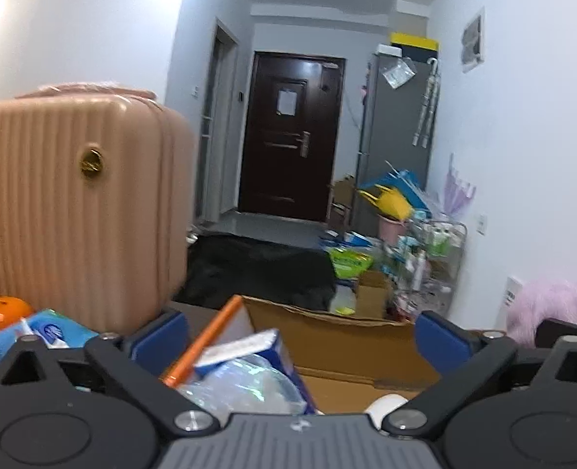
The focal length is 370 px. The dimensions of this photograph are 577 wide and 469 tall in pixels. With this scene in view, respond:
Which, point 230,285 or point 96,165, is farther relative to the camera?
point 230,285

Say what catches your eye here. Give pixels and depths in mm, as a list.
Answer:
- small orange ball [3, 311]: 250 mm
- pink ribbed case [64, 201]: 280 mm
- open cardboard box [352, 328]: 312 mm

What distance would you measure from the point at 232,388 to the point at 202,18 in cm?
319.0

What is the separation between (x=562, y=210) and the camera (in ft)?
3.015

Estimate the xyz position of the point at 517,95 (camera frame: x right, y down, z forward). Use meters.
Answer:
(0.965, -0.587, 1.246)

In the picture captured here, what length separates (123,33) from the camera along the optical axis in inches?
89.26

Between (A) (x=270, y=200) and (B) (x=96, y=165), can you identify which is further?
(A) (x=270, y=200)

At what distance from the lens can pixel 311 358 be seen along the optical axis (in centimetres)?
32.3

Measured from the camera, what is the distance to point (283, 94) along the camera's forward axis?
4339 millimetres

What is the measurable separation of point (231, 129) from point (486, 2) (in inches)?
122.82

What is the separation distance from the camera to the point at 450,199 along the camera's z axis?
2089mm

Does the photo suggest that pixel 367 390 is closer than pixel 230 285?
Yes

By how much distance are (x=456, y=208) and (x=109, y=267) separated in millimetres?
2019

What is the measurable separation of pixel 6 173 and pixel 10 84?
134.90 inches

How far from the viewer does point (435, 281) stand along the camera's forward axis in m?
1.861

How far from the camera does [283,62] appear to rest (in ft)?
13.911

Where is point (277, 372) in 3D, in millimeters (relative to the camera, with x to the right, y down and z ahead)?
(-6, 74, 187)

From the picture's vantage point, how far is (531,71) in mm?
1103
